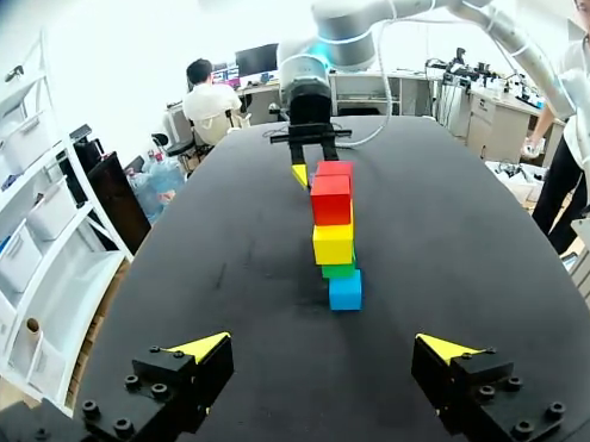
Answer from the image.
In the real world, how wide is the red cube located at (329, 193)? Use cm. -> ~3 cm
